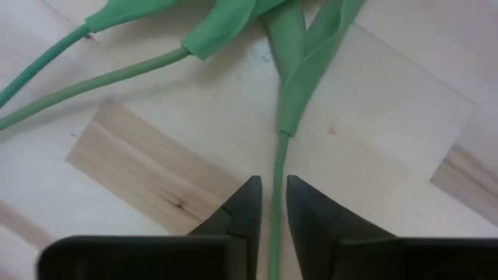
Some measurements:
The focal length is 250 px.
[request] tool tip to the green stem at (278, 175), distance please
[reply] 11 mm
